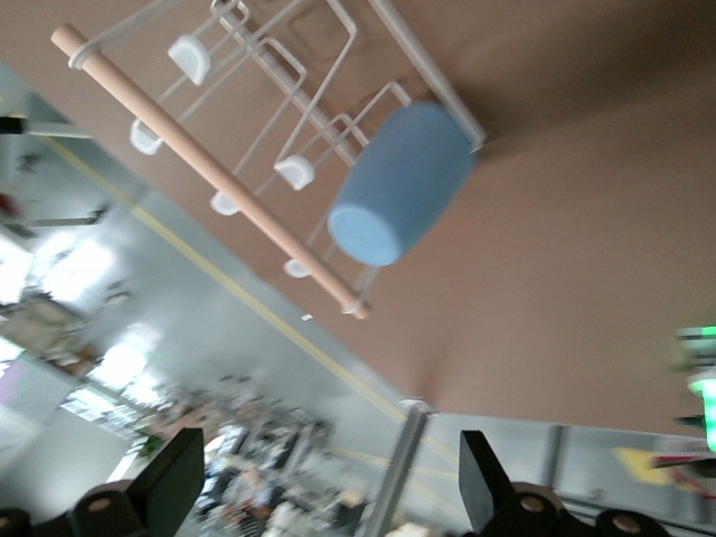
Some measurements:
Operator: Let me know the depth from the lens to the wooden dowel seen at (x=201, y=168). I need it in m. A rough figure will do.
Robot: I'd say 0.27 metres.
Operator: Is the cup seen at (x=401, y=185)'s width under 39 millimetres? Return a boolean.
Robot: false
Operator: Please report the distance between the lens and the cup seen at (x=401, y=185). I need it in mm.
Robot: Depth: 279 millimetres.
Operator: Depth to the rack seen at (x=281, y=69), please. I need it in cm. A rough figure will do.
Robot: 39 centimetres from the camera.
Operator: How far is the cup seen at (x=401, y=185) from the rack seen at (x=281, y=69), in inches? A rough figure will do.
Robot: About 8 inches, straight-line.
